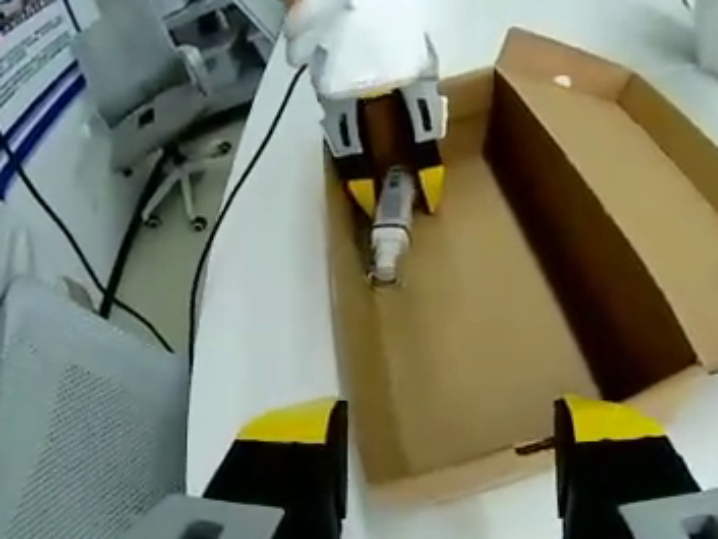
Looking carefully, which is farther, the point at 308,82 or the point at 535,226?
the point at 308,82

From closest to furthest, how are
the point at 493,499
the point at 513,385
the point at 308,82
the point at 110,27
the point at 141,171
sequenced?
the point at 493,499 → the point at 513,385 → the point at 308,82 → the point at 110,27 → the point at 141,171

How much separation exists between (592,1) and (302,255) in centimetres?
66.6

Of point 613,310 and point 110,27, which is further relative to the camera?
point 110,27

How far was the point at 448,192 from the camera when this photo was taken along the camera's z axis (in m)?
0.371

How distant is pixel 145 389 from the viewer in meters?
0.310

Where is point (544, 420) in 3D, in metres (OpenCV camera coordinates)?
(0.105, 0.094, 0.229)

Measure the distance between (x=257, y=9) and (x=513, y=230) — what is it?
0.876 meters

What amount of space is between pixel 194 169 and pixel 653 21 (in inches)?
73.39

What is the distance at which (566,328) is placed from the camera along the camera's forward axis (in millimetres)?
259

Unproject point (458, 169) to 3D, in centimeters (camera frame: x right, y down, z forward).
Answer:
(9.2, -9.3, 38.3)

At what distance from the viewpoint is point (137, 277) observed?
5.679 feet

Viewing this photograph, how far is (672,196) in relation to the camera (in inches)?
9.68

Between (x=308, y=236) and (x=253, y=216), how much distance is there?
0.276ft

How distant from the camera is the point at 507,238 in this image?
31.9cm

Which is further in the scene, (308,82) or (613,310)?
(308,82)

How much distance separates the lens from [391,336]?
0.301 meters

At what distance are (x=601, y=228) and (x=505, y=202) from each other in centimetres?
13.0

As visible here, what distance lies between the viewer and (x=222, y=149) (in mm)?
2071

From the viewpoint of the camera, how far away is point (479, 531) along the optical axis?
0.209 metres

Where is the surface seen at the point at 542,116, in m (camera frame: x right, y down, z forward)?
(0.128, -0.108, 0.271)

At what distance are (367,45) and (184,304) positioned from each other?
1.489m

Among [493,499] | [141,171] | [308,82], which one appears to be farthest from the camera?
[141,171]
